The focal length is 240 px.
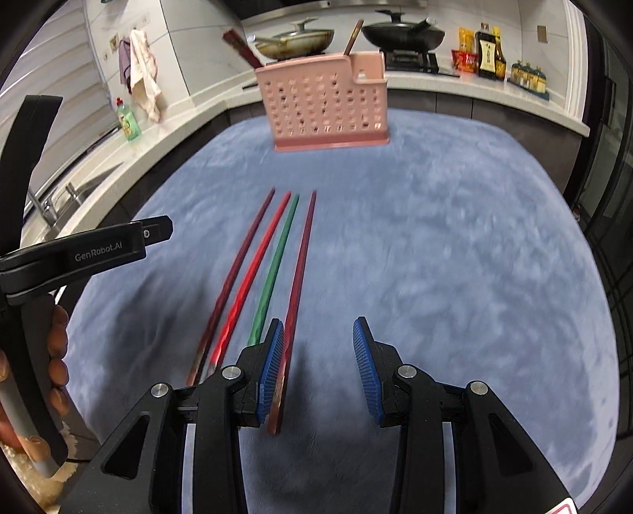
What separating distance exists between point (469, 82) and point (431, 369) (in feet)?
2.589

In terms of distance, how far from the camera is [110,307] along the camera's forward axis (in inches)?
8.48

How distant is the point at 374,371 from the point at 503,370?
12.5 cm

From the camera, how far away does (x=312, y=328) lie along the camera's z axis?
6.84 inches

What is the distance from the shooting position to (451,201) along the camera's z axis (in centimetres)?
23.5

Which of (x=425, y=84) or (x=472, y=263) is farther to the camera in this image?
(x=425, y=84)

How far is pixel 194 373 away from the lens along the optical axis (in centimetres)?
15.7

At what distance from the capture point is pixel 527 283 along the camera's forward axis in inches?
6.28

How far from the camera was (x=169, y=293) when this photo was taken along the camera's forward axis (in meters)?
0.212

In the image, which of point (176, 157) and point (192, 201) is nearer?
point (192, 201)

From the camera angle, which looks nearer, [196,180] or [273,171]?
[273,171]

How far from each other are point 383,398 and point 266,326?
0.125 meters

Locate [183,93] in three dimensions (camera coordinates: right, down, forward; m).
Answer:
(-0.491, -0.628, 0.630)

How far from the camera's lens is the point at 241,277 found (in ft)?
0.696

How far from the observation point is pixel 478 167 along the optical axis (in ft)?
0.898

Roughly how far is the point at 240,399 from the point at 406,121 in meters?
0.504

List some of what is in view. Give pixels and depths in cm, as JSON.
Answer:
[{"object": "pink perforated utensil holder", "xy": [325, 106], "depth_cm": 29.5}]

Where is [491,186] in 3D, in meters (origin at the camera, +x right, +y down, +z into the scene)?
(0.223, -0.102, 0.244)
